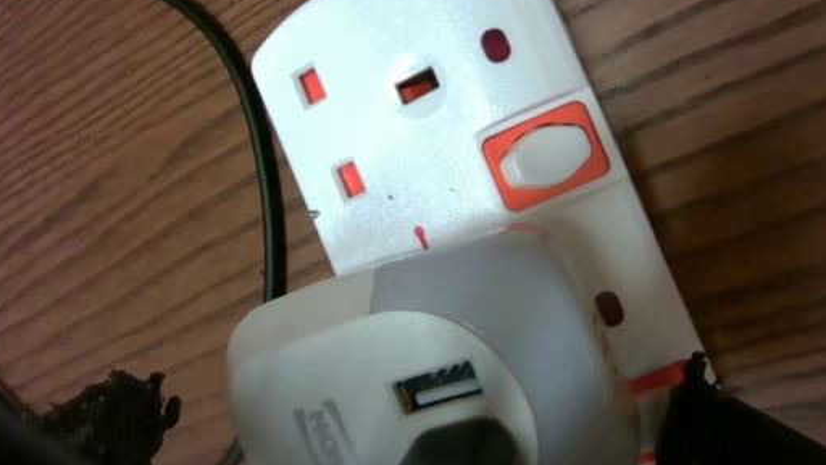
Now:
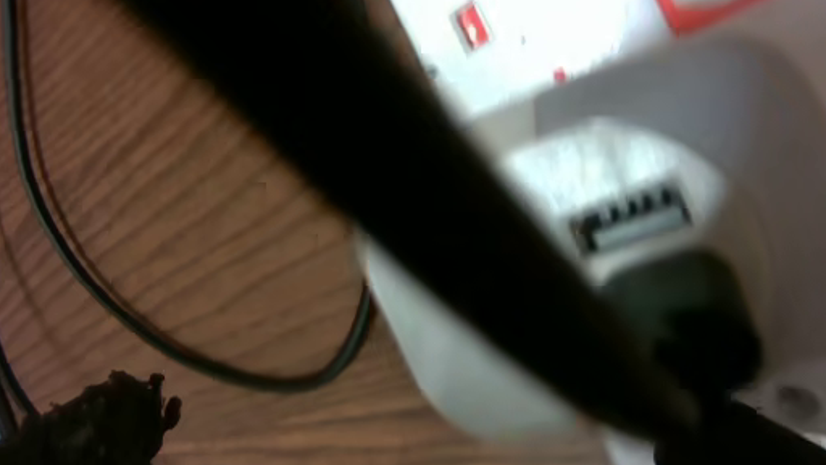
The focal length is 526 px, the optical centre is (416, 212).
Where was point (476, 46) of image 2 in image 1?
[352, 196]
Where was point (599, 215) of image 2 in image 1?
[418, 379]
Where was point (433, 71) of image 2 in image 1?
[315, 212]
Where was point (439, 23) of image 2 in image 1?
[323, 173]
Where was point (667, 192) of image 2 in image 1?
[468, 368]
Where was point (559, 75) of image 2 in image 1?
[418, 231]
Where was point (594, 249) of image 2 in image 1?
[414, 407]
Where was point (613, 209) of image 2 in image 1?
[429, 375]
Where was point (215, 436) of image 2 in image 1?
out of view
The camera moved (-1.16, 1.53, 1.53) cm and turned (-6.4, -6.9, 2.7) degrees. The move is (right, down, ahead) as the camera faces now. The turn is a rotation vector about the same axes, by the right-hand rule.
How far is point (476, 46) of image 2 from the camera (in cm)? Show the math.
Same point in image 1: (352, 196)
Lens distortion: small
With the camera's turn undone = (352, 196) rotated by (6.4, 6.9, -2.7) degrees = (413, 139)
Disparity in y = 139 - 46 = 93 px
Pixels from centre = 139 - 212 = -73 px
Depth = (focal length * move down - pixels from centre * move ahead) / disparity = (526 * 1.53 - (-73) * 1.53) / 93 = (804.78 - (-111.69)) / 93 = 916.47 / 93 = 9.9 cm
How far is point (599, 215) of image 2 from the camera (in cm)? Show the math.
Same point in image 1: (418, 379)
Lens distortion: small
With the camera's turn undone = (418, 379) rotated by (6.4, 6.9, -2.7) degrees = (487, 316)
Disparity in x = 487 - 599 = -112 px
Pixels from centre = 487 - 416 = 71 px
Depth = (focal length * move right - pixels from centre * move ahead) / disparity = (526 * (-1.16) - 71 * 1.53) / (-112) = (-610.16 - 108.63) / (-112) = -718.79 / (-112) = 6.4 cm
